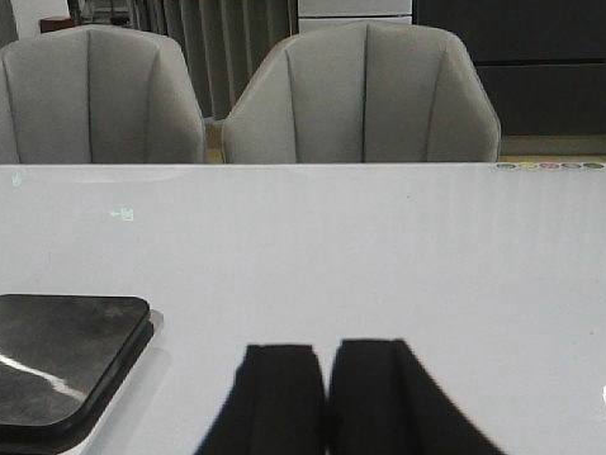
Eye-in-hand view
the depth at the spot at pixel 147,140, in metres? 1.199 m
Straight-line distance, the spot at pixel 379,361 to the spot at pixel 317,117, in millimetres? 1097 mm
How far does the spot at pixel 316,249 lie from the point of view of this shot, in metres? 0.636 m
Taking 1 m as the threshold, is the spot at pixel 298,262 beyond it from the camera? no
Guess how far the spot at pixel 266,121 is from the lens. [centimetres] 115.2 cm
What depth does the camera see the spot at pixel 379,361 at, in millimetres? 114 mm
